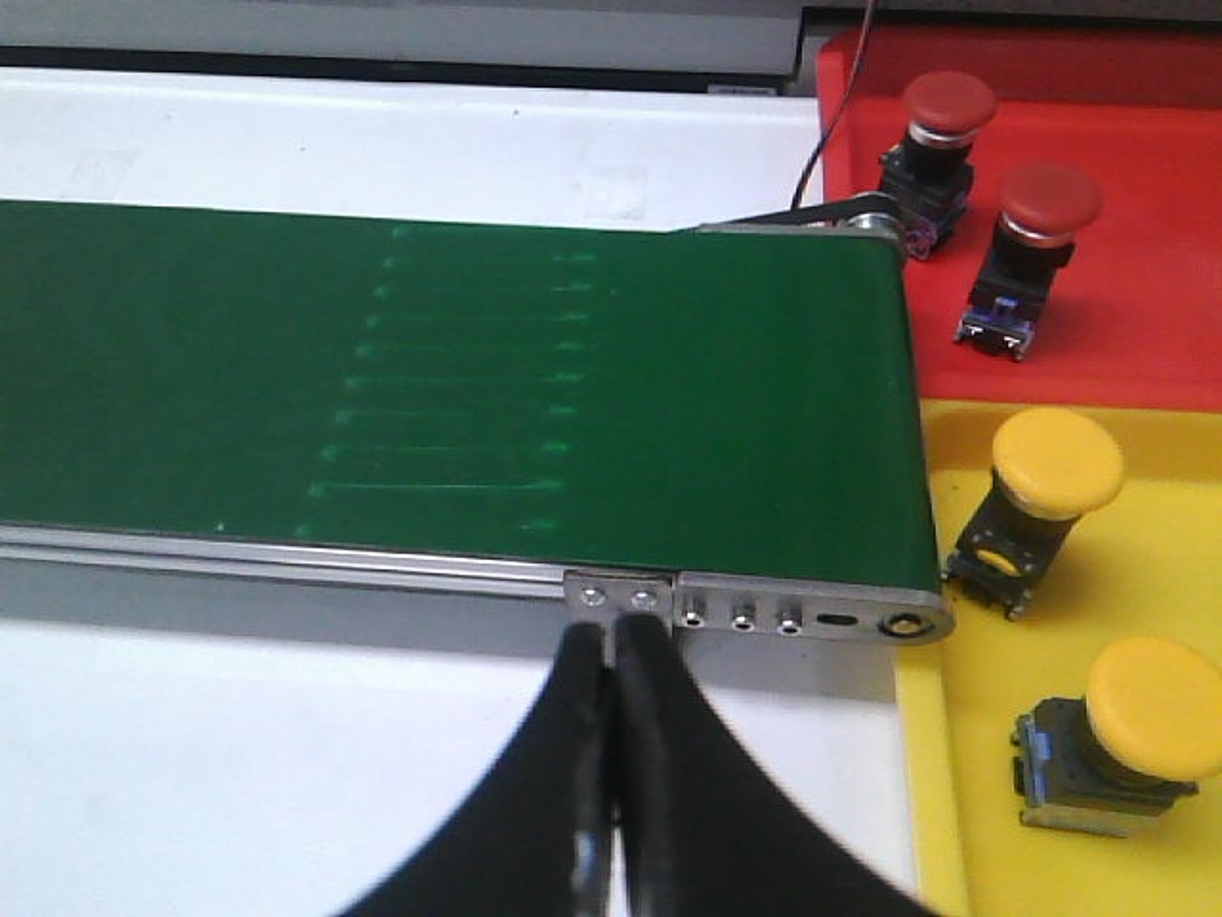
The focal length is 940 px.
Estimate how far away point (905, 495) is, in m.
0.289
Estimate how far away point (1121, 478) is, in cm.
28.3
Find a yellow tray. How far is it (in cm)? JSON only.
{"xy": [1138, 564], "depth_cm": 34.7}
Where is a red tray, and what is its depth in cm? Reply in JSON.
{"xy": [1121, 106], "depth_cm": 50.8}
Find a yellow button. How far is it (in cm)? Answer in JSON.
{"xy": [1152, 688], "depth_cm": 24.3}
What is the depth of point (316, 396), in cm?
32.3
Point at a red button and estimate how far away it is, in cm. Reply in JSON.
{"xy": [948, 100], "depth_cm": 39.2}
